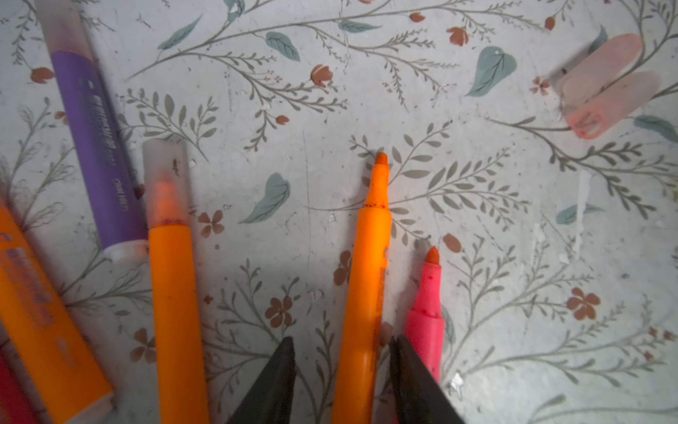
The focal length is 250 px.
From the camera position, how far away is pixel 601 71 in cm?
11.8

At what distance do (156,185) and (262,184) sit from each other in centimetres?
4.4

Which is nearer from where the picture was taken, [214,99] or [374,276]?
[374,276]

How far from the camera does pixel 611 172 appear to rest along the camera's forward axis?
0.388 feet

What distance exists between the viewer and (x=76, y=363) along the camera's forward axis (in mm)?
98

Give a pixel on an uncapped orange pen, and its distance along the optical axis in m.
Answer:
(367, 275), 0.098 m

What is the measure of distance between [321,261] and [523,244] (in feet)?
0.308

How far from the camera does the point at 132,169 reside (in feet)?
0.392

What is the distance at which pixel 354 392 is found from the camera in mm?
93

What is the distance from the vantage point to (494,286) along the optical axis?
11.0 centimetres

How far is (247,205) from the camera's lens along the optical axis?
0.382 ft

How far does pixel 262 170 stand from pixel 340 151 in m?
0.039

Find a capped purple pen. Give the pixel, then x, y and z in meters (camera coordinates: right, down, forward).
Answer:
[98, 142], at (-0.106, -0.028, 0.109)

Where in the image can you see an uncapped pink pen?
(427, 306)

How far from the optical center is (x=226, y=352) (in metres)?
0.107

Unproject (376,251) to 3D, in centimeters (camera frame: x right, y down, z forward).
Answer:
(1.5, 1.5, 10.0)

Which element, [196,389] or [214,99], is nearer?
[196,389]

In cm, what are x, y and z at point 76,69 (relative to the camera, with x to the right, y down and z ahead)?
(-12.2, -6.2, 11.5)

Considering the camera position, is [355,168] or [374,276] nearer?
[374,276]
